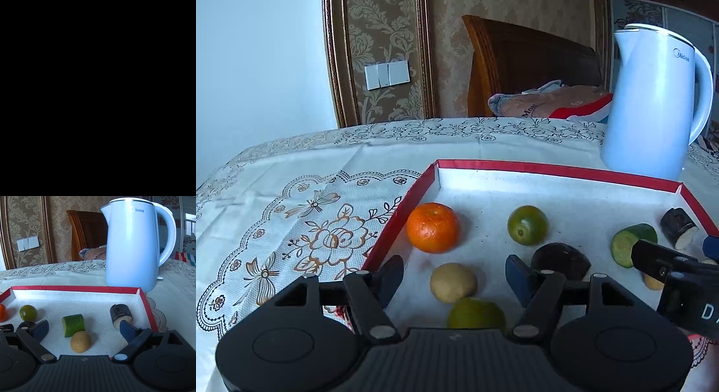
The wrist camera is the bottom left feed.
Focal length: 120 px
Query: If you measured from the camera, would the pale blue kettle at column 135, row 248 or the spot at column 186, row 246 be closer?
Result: Looks like the pale blue kettle at column 135, row 248.
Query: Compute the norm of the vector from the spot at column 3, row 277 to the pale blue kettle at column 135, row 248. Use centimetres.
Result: 52.6 cm
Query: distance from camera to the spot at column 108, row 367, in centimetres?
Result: Its depth is about 5.0 cm.
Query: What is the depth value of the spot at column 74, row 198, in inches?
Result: The camera is 38.0 in from the spot at column 74, row 198.
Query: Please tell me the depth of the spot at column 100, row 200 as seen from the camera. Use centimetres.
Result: That's 121.6 cm.
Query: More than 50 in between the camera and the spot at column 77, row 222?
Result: no
